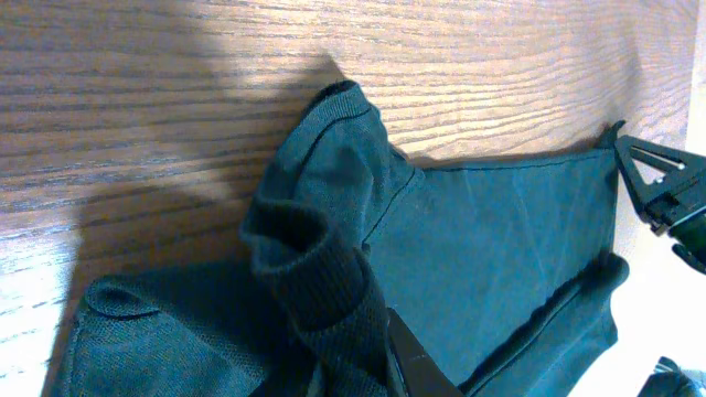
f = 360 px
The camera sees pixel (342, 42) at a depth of 176 mm.
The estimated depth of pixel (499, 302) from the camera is 283 mm.
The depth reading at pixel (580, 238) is 374 mm.
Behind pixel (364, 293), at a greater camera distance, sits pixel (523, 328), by 234 mm.
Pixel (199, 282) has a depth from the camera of 137 mm.
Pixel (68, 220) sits 118 mm from the camera.
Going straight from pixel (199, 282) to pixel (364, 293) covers 85 mm.
